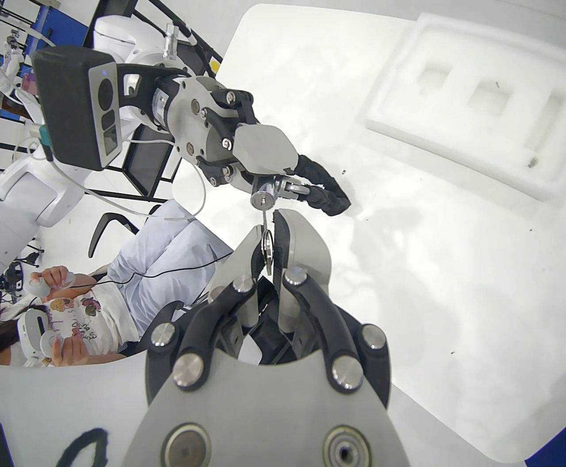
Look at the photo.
Q: Please identify which of the point at column 403, row 276 and the point at column 304, row 101 is nearest the camera.
A: point at column 403, row 276
Q: Given the point at column 84, row 268 and the point at column 448, row 238, return the one closer to the camera.
A: point at column 448, row 238
Q: how far away is the point at column 241, row 322 from the camera in this shot
Use m. Number only.
A: 0.084
Q: The point at column 145, row 291 and the point at column 339, row 319: which of them is farther from the lens?
A: point at column 145, row 291
Q: How far are the point at column 145, row 291 and the point at column 339, row 319 from each other (m)? Number only.
A: 0.878
Q: distance from the point at column 448, row 238 to the point at column 84, row 268 (m)? Number only.
A: 3.293
